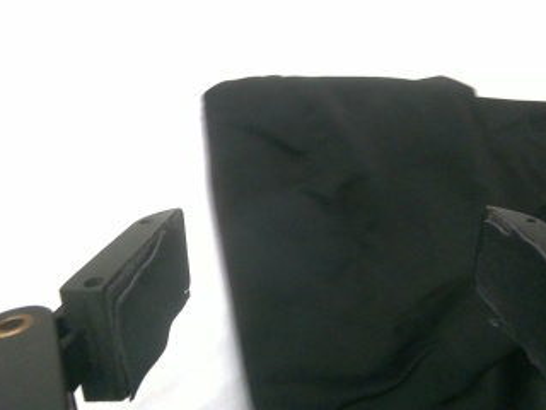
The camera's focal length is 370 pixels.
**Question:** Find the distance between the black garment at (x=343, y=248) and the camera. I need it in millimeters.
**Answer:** Roughly 181 millimeters.

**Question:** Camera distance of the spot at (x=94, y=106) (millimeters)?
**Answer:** The camera is 201 millimeters from the spot at (x=94, y=106).

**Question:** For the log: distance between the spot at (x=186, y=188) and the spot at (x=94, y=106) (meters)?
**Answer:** Best guess: 0.070 meters.

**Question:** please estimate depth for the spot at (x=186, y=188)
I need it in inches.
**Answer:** 7.3 inches or so.

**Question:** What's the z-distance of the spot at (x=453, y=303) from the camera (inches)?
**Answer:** Somewhere near 6.9 inches.

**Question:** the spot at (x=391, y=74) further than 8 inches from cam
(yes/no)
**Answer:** Yes

